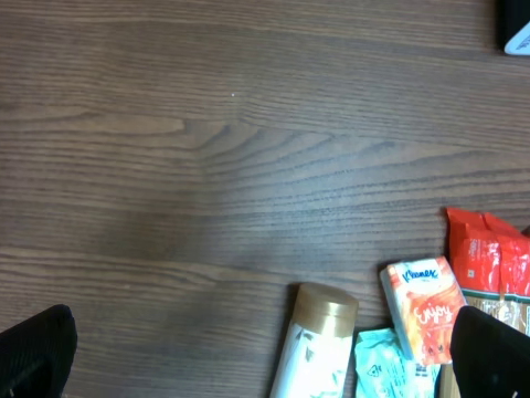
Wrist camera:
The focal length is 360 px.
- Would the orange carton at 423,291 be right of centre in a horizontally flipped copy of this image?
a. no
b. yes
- a.
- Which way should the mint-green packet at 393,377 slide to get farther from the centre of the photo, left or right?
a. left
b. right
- b.
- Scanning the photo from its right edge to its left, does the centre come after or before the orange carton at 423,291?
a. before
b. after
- b.
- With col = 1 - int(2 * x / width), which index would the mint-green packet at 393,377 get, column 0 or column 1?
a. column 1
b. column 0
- b.
